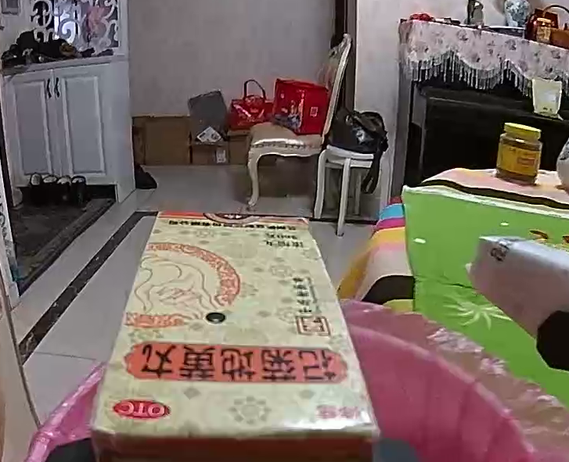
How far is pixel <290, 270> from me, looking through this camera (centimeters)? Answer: I'd say 12.7 centimeters.
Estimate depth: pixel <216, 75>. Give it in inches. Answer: Close to 154.5 inches.
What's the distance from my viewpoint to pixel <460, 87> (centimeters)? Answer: It's 240.5 centimeters away.
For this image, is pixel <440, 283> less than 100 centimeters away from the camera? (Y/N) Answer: Y.
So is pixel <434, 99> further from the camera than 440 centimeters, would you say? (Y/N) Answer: N.
